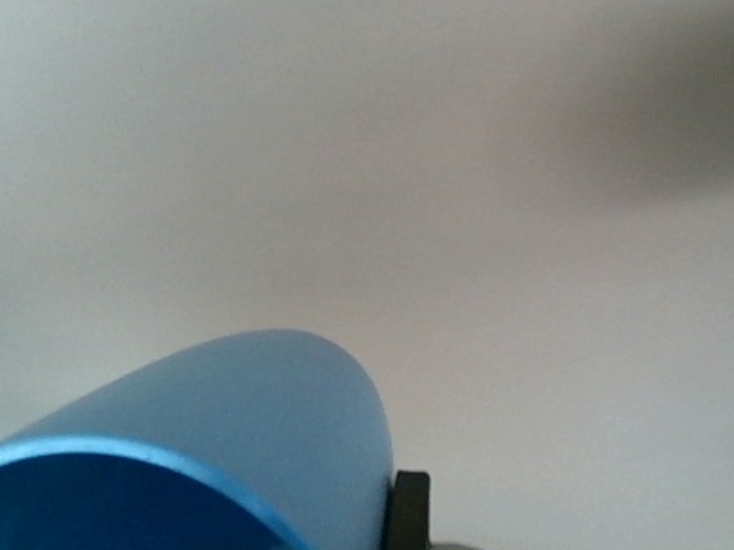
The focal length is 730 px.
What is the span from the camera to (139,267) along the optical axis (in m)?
0.525

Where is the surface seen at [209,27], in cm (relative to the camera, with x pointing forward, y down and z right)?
(36.6, -12.3, -7.7)

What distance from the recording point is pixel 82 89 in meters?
0.433

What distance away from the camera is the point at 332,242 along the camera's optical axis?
0.440 m

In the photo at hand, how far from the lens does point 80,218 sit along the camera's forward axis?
51.6cm

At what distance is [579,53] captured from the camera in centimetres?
29.8

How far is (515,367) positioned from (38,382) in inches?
17.81

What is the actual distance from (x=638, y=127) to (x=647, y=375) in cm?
16.0

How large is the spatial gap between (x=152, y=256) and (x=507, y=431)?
0.268 metres

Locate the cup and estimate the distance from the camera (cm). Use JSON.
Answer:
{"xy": [209, 426], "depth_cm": 11.4}

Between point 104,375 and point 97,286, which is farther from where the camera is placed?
point 104,375

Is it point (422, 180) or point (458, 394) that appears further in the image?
point (458, 394)

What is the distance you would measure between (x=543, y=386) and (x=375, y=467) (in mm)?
317

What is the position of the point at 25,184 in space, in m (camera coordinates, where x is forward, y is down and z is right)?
(0.515, -0.062, -0.229)

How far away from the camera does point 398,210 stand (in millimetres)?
401

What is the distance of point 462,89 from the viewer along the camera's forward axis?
333 mm

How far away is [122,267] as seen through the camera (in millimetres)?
532

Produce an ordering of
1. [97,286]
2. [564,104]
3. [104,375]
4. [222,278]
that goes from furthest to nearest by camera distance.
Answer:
[104,375] > [97,286] > [222,278] > [564,104]
